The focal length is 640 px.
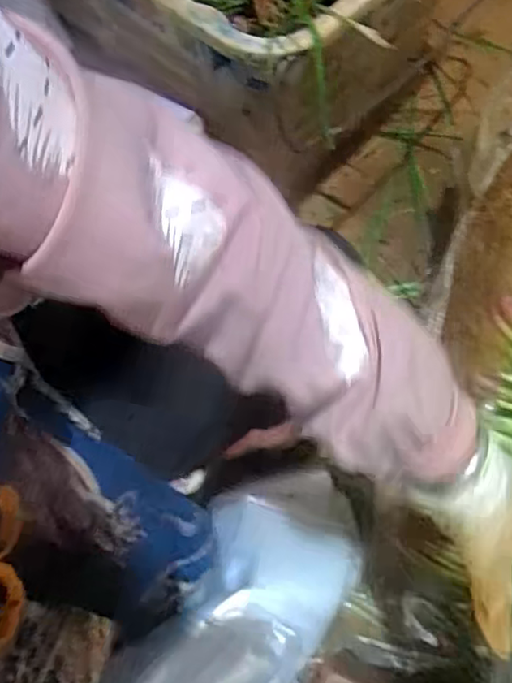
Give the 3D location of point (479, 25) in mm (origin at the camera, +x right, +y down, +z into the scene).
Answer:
(417, -590, 1092)

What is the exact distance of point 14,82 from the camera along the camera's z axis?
228mm

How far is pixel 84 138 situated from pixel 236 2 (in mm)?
503

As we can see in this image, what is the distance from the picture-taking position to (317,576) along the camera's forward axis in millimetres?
669

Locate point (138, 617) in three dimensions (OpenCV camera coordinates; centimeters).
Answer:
(-11.1, 26.3, 69.2)

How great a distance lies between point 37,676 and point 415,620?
1.475ft

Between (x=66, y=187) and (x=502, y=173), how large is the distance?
0.567 m

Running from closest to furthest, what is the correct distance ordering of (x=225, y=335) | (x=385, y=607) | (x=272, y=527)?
(x=225, y=335) < (x=272, y=527) < (x=385, y=607)

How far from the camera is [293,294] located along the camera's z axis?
33.2 cm

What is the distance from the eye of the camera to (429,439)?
0.360m

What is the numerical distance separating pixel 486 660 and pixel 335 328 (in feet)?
1.808

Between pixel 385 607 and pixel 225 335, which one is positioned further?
pixel 385 607

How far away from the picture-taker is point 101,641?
19.62 inches

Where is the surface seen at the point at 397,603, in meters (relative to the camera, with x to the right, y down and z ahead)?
(0.163, 0.291, 0.765)

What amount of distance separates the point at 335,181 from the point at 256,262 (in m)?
0.694

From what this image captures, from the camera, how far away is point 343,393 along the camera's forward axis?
351 millimetres

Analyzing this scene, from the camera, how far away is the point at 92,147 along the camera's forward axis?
25.3 centimetres

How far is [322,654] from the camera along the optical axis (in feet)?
2.176

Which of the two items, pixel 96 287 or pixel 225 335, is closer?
pixel 96 287

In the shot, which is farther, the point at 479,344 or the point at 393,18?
the point at 393,18

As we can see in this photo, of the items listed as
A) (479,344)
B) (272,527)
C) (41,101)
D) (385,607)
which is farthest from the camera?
(385,607)

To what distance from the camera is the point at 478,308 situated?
59.1cm

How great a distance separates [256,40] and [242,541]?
1.635ft
